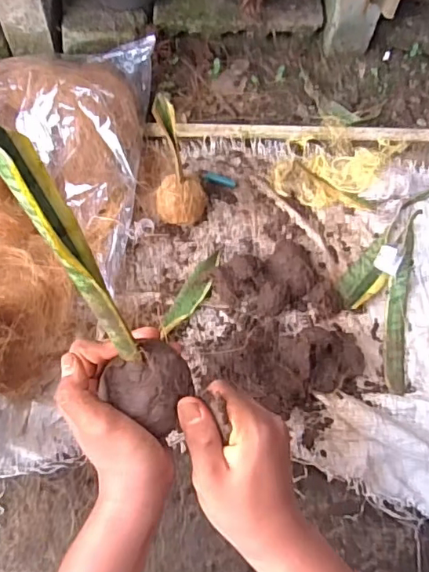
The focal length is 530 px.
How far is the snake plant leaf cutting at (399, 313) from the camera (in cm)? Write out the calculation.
Endpoints: (411, 216), (398, 395)
True span ≈ 26.3 cm
Span in the image = √((411 - 398)² + (395 - 216)²) = 179 px
Depth = focal length × true span / span in the image = 530 × 26.3 / 179 = 77.9 cm
